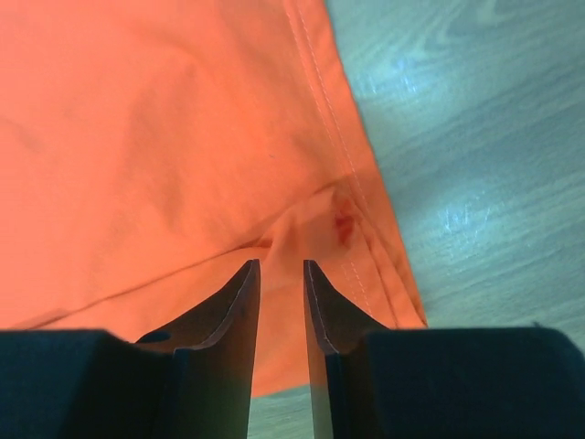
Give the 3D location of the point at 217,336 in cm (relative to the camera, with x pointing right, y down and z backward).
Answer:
(-1.7, 2.4, -7.6)

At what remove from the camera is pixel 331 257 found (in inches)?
8.23

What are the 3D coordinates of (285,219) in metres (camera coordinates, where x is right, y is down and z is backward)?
(-0.005, -0.001, -0.208)

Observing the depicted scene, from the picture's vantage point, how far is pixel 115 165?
0.220 m

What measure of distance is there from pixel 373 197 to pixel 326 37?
86mm

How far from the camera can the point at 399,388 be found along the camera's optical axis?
0.031 m

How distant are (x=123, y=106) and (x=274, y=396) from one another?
8.28 inches

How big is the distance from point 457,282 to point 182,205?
167 mm

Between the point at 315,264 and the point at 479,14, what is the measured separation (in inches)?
5.54

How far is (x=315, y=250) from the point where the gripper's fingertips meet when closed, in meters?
0.062

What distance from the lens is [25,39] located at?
21.0 centimetres

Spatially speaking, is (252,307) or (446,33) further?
(446,33)

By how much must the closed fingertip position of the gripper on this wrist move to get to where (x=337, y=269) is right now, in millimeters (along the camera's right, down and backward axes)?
(31, 8, -62)

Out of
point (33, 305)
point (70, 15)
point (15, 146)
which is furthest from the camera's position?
point (33, 305)

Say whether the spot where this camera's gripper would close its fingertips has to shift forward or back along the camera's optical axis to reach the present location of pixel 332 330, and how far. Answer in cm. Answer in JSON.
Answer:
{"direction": "back", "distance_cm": 7.1}

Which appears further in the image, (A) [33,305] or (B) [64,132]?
(A) [33,305]

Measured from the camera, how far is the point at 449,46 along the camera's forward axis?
0.172m

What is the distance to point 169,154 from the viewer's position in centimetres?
21.2

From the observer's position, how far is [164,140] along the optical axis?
210mm

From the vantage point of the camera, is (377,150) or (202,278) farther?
(202,278)

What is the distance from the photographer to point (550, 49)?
0.165 meters

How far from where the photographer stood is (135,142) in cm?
21.4

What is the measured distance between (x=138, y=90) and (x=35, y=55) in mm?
69

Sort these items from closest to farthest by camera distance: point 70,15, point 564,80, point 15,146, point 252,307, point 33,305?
point 252,307
point 564,80
point 70,15
point 15,146
point 33,305

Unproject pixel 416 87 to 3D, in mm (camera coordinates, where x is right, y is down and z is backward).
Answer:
(61, -67, -179)

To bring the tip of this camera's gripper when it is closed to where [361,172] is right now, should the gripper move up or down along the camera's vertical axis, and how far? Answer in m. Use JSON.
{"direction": "up", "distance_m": 0.046}
